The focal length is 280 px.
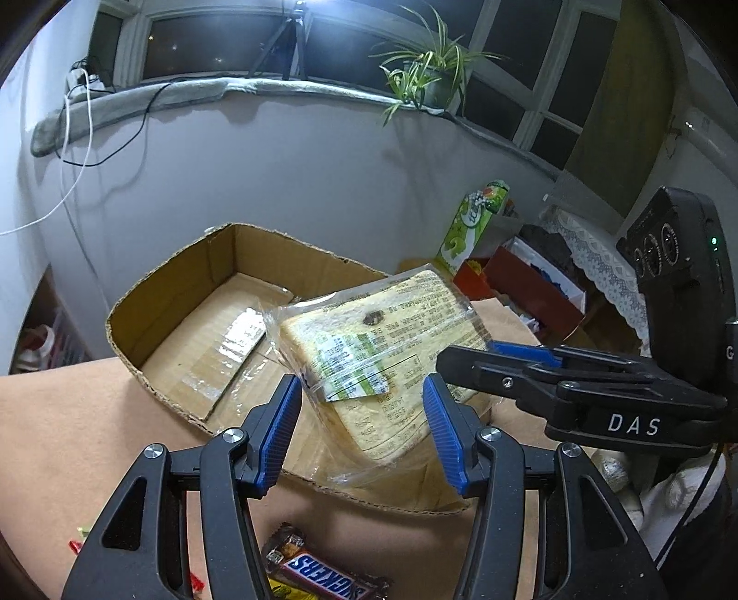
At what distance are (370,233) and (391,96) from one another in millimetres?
354

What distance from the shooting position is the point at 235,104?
0.36 m

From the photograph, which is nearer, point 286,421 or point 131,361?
point 286,421

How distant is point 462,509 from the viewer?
11.5cm

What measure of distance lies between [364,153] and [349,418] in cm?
57.0

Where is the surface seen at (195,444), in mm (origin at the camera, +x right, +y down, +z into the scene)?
(-118, 96, 157)

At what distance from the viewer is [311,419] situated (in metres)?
0.20

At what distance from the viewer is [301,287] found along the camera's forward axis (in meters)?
0.27

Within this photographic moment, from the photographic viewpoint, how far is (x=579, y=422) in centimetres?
6.5

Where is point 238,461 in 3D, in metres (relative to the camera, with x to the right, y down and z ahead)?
(-0.035, 0.043, 0.065)

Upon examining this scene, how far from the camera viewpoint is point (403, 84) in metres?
0.39

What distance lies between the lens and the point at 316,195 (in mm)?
574

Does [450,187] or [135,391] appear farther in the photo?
[450,187]

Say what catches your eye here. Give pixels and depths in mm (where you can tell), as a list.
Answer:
- bagged bread (388, 351): 135 mm
- table (60, 425)
- spider plant (422, 76): 394 mm
- windowsill (194, 93): 306 mm
- cardboard box (175, 296): 206 mm

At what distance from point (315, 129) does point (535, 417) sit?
577 millimetres

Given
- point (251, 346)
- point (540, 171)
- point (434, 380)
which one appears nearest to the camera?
point (434, 380)

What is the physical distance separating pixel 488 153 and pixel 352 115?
418 mm

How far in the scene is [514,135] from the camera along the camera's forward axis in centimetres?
152.1
